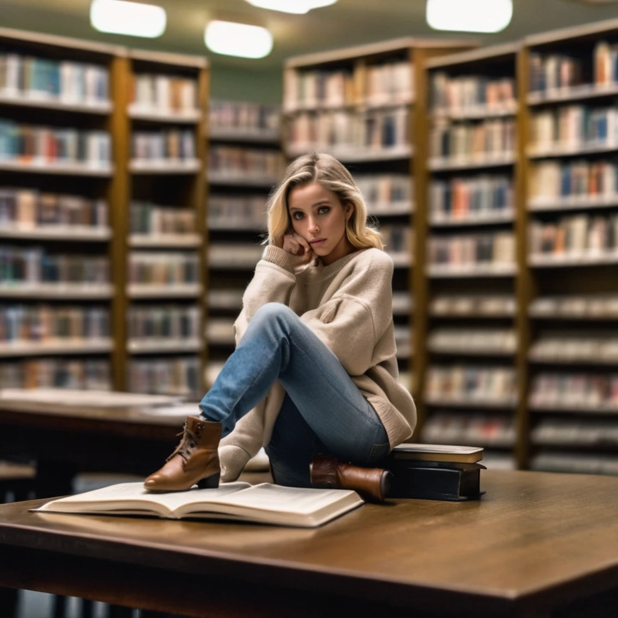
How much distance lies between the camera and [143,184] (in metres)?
5.96

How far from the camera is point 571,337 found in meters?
5.16

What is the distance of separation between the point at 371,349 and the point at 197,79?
178 inches

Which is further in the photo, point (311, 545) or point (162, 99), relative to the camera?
point (162, 99)

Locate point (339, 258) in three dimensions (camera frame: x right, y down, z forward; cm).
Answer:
(6, -11, 194)

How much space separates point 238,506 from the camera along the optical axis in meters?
1.41

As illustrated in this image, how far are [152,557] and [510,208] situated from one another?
443 cm

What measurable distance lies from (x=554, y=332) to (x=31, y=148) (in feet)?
10.6

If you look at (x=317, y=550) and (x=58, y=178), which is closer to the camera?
(x=317, y=550)

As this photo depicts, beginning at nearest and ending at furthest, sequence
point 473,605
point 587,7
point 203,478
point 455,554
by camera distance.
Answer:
point 473,605, point 455,554, point 203,478, point 587,7

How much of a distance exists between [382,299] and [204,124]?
427cm

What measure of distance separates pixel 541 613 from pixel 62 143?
4.88 m

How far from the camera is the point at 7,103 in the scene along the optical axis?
525 centimetres

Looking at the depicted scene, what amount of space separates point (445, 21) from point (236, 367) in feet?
13.0

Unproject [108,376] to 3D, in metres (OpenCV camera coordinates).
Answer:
(-1.22, 0.42, 5.59)

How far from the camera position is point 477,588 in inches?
39.8

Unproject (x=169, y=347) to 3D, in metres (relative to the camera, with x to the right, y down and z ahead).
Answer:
(-0.88, 0.25, 5.76)

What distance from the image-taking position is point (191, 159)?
581 cm

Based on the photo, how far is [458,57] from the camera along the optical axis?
546cm

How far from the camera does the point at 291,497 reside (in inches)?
59.8

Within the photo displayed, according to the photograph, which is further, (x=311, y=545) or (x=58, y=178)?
(x=58, y=178)

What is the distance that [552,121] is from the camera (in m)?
5.15

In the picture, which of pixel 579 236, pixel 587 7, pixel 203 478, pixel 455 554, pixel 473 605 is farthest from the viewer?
pixel 587 7
